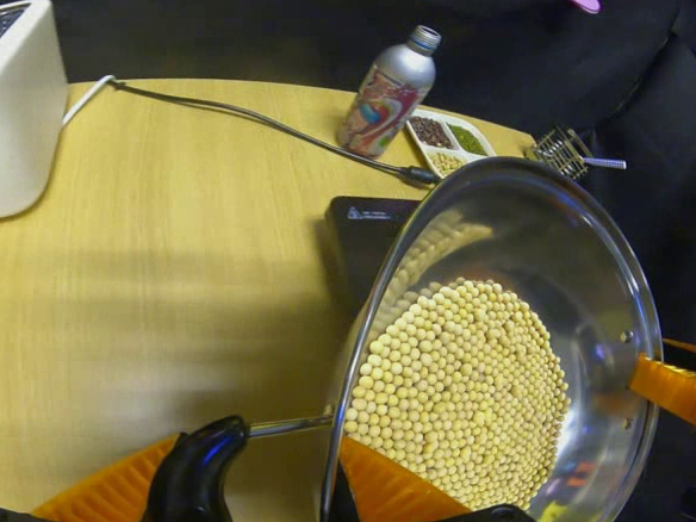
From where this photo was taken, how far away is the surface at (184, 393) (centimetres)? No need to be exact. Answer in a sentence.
The distance between the lens and the surface at (184, 393) is 18 cm.
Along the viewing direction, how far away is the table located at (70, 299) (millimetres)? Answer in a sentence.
In camera coordinates, the table located at (70, 299) has a depth of 175 mm.
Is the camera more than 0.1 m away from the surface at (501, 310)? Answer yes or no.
yes
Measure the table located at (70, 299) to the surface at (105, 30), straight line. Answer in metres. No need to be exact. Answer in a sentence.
The Euclidean distance from the table located at (70, 299) to the surface at (105, 30) measures 0.30 m.
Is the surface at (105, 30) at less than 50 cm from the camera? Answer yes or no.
yes
